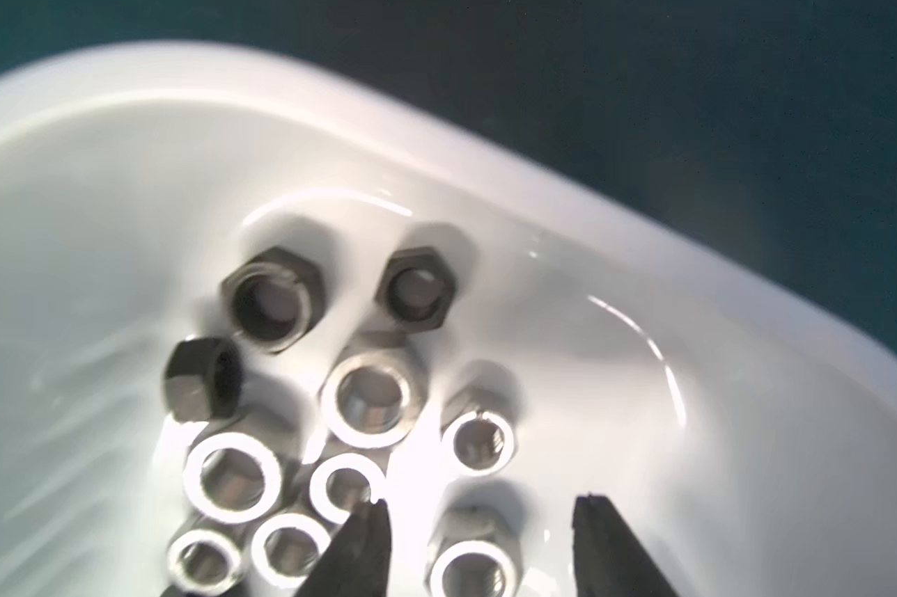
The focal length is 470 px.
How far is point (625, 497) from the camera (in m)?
0.132
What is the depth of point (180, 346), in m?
0.111
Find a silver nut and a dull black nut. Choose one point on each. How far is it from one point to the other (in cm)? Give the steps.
Silver nut: pixel (473, 575), depth ≈ 13.1 cm
Dull black nut: pixel (204, 372), depth ≈ 10.7 cm
Gap across the image ≈ 8.4 cm
Depth gap = 13.1 - 10.7 = 2.4 cm
Total distance = √(gap across the image² + depth gap²) = √(8.4² + 2.4²) = 8.7 cm
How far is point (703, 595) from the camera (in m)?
0.117
